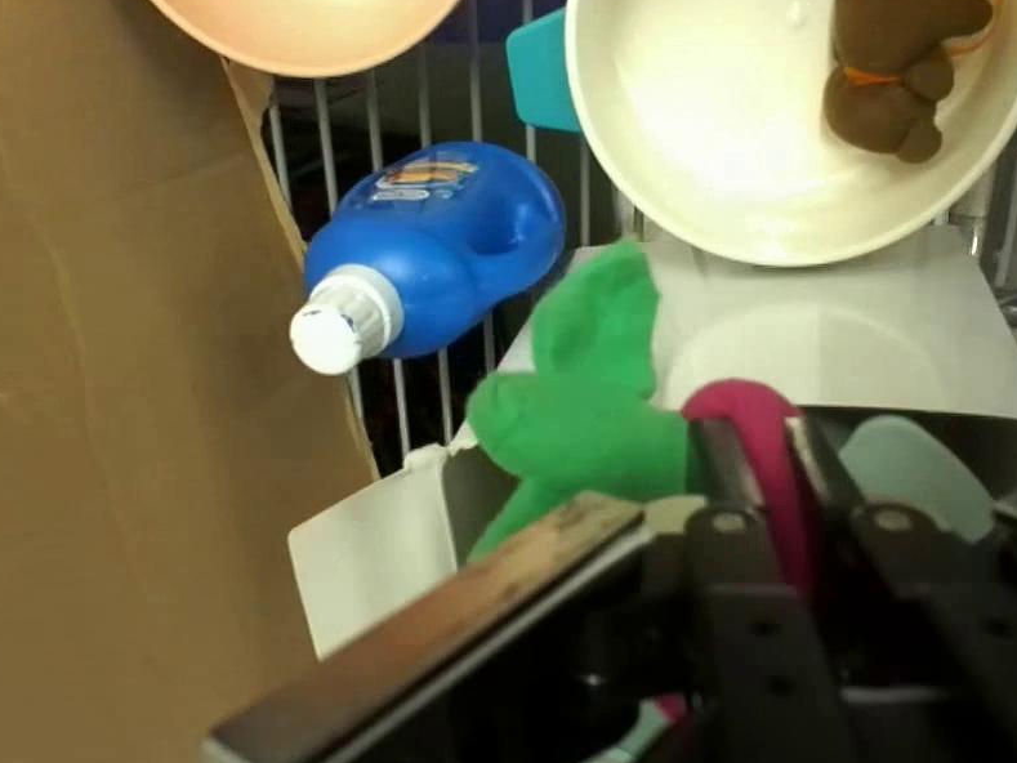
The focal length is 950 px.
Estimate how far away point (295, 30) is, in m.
0.30
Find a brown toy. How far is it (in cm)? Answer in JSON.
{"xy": [906, 10], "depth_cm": 26.9}
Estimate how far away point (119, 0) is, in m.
0.29
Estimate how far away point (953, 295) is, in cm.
26.3
